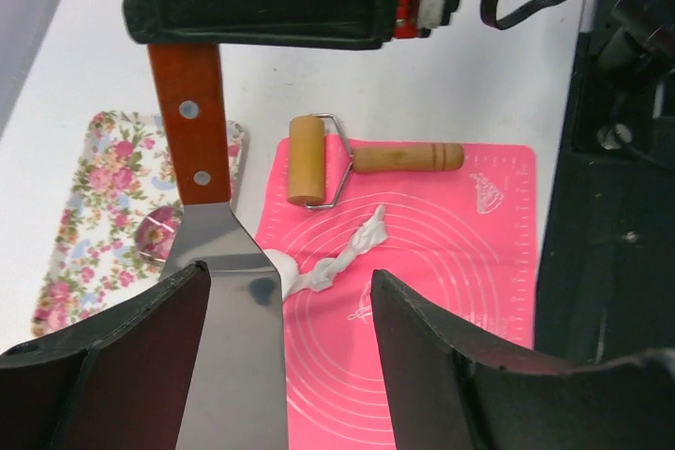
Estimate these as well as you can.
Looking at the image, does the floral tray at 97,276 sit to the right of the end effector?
No.
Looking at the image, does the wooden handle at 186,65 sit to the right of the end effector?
No.
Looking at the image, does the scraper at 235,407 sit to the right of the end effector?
No.
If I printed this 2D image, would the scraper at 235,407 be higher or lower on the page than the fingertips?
The scraper at 235,407 is lower in the 2D image.
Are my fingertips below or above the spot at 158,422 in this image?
The fingertips appear above the spot at 158,422 in the image.
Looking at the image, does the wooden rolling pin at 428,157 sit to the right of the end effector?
Yes.
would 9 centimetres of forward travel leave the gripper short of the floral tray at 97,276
Yes.
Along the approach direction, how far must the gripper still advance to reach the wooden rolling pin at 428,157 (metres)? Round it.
0.25 metres or so.
